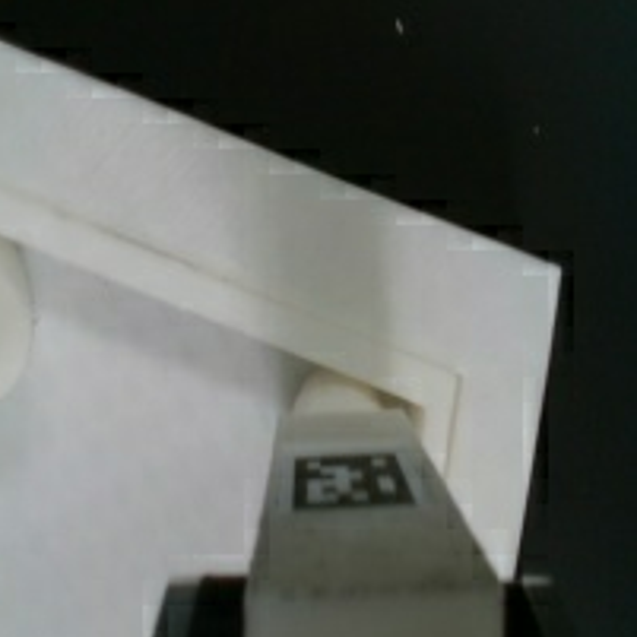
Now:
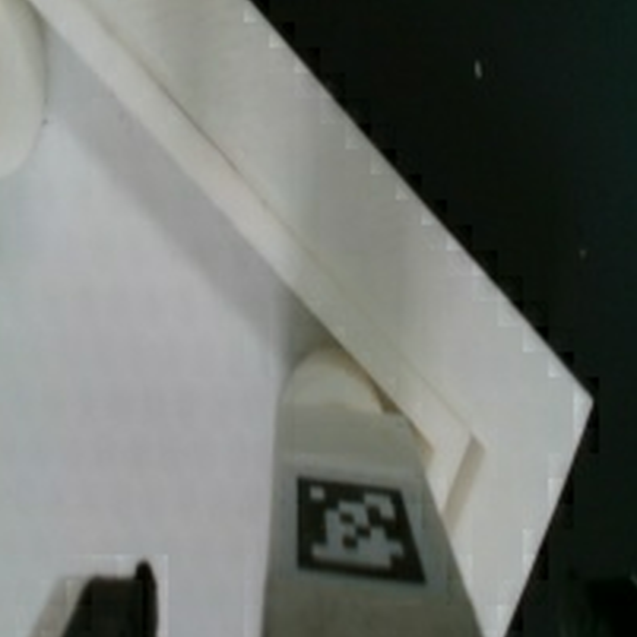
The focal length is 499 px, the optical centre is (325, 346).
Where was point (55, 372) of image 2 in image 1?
[85, 535]
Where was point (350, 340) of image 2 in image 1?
[326, 356]
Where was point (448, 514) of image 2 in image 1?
[450, 462]
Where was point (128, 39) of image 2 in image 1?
[81, 213]
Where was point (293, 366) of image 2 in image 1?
[290, 405]
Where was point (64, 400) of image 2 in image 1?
[97, 556]
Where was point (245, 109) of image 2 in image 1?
[192, 208]
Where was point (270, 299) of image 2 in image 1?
[258, 358]
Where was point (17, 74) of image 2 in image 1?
[0, 299]
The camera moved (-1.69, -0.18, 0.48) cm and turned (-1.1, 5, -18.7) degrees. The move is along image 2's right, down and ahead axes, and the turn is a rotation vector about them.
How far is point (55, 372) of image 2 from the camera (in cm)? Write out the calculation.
Same point in image 1: (85, 535)
Lens distortion: small, but non-square pixels can throw off triangulation
Depth: about 14.8 cm
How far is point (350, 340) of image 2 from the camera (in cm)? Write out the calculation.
Same point in image 1: (326, 356)
Lens distortion: small
With the camera's turn undone = (326, 356) rotated by (1.1, -5, 18.7) degrees = (281, 339)
Parallax in x = 281 - 350 = -69 px
Pixels from centre = 281 - 325 = -44 px
Depth = (focal length * move right - pixels from centre * move ahead) / parallax = (499 * (-1.69) - (-44) * 0.48) / (-69) = (-843.31 - (-21.12)) / (-69) = -822.19 / (-69) = 11.9 cm
